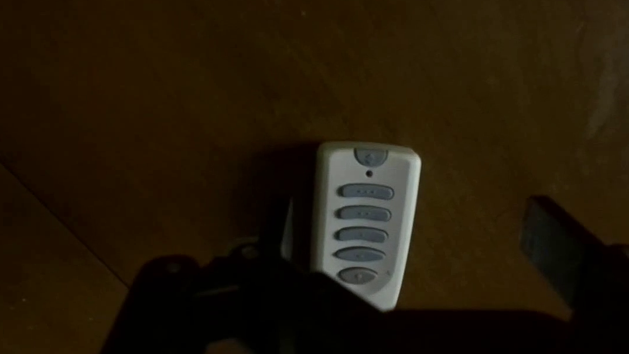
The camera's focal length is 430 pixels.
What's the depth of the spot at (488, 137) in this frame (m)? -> 0.215 metres
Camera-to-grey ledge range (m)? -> Not found
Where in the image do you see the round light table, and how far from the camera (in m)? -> Round light table not found
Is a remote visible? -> Yes
